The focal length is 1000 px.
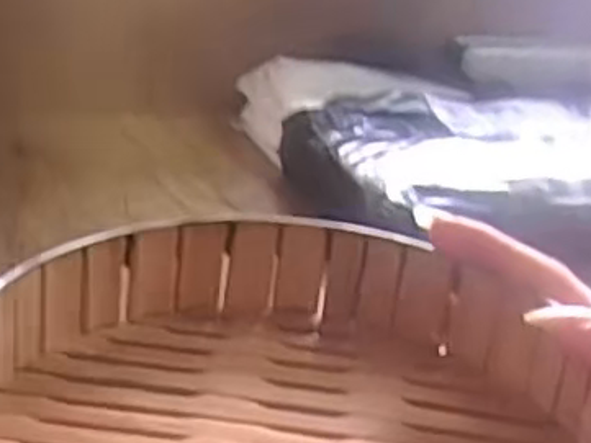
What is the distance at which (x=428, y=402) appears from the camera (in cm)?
35.0

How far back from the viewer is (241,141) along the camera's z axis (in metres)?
0.84

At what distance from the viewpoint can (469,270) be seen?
0.37m

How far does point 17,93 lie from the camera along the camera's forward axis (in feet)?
2.83

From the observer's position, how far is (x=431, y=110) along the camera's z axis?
0.82 m

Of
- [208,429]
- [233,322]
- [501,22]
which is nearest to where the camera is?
[208,429]

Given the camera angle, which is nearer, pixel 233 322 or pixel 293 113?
pixel 233 322

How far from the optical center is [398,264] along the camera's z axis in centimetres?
38.7

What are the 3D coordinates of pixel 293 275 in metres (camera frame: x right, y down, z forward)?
(-0.001, 0.022, 0.399)

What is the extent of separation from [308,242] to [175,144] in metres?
0.45

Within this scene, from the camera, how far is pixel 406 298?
391 millimetres

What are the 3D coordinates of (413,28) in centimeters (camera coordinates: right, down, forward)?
(10.6, -17.3, 90.8)

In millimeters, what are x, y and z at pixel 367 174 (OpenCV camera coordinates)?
(48, -31, 668)

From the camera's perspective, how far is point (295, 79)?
2.751ft

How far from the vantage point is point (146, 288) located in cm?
38.0

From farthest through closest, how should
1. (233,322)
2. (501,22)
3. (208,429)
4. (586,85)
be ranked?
(501,22)
(586,85)
(233,322)
(208,429)

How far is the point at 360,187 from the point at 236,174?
0.15 metres

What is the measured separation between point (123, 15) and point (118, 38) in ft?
0.07

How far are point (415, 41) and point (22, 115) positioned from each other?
0.35m

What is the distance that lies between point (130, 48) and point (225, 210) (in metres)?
0.23

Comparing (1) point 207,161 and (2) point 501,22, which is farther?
(2) point 501,22

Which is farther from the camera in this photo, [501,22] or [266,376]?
[501,22]

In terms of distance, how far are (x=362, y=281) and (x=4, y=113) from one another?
55.4cm
